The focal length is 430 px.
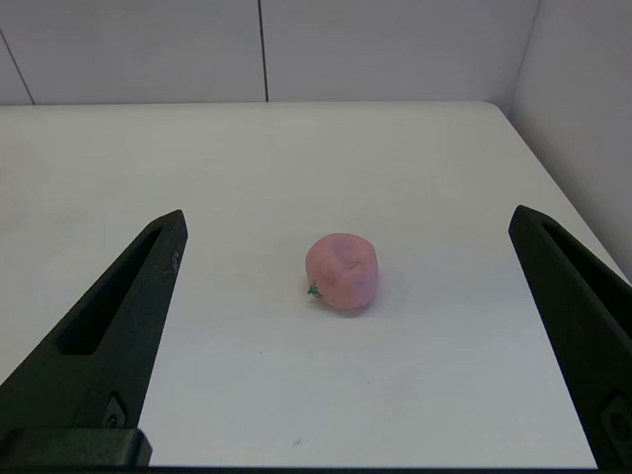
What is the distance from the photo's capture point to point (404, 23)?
2.141ft

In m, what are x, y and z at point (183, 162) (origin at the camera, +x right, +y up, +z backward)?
(-0.184, 0.104, -0.577)

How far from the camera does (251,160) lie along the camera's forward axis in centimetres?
58.7

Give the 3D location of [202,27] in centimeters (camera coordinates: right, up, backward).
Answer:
(-17.4, 32.4, -63.9)

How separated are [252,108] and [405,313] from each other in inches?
18.22

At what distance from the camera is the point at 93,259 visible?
0.432 metres

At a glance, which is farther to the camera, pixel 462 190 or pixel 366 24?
pixel 366 24

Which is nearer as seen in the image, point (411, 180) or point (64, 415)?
point (64, 415)

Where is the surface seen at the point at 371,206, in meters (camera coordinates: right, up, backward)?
(0.065, 0.036, -0.518)

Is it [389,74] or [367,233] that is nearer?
[367,233]

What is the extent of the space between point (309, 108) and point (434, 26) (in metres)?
0.228

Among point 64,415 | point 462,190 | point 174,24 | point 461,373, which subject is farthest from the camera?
point 174,24

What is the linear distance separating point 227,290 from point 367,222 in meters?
0.181

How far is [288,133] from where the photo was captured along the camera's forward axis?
0.646 meters

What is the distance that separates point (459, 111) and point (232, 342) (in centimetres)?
57.0

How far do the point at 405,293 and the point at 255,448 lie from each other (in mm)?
202

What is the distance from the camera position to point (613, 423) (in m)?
0.084

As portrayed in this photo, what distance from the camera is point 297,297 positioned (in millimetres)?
408

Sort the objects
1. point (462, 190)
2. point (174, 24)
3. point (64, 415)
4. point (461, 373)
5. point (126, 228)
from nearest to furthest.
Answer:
1. point (64, 415)
2. point (461, 373)
3. point (126, 228)
4. point (462, 190)
5. point (174, 24)

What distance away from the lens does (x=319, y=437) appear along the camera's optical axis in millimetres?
306

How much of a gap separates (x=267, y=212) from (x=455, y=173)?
261 mm

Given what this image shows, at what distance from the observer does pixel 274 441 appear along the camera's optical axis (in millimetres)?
301

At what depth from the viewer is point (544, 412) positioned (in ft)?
1.086
